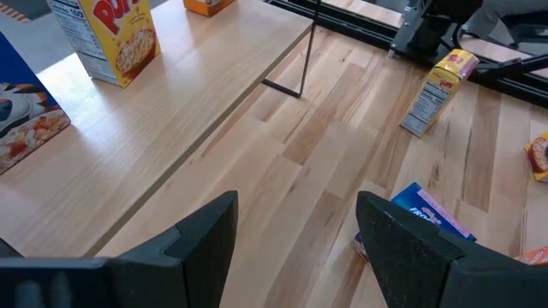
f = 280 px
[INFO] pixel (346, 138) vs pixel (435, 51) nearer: pixel (346, 138)
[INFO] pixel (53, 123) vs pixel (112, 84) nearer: pixel (53, 123)
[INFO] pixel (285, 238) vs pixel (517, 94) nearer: pixel (285, 238)
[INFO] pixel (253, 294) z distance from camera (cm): 31.7
